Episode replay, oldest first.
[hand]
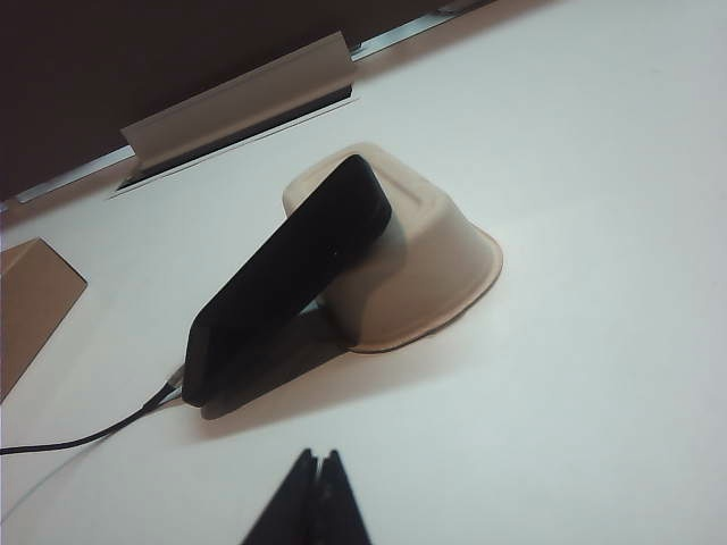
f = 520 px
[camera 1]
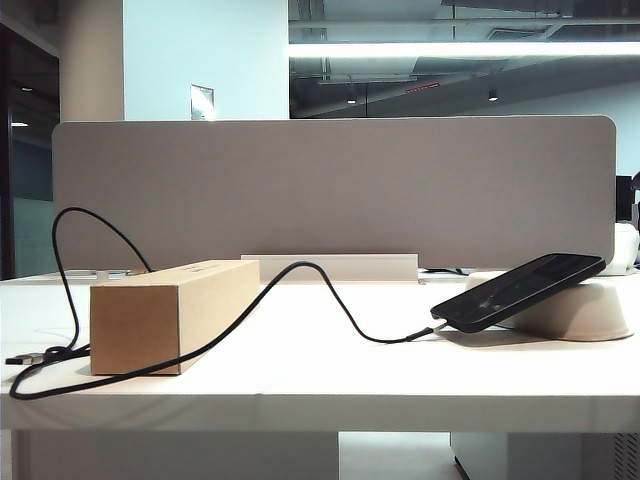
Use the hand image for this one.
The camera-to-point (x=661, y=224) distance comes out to 10.9 inches.
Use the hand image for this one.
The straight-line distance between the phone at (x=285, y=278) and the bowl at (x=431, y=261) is 3.2 inches.
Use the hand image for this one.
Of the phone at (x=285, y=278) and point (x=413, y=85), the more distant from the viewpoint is point (x=413, y=85).
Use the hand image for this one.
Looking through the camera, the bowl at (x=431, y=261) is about 11.0 inches away.
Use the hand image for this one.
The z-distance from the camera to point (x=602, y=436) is 8.1 inches.
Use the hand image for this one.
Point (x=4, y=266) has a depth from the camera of 18.5 inches.
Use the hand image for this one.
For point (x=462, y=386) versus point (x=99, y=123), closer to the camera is point (x=462, y=386).
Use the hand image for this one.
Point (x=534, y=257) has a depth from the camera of 11.7 inches.
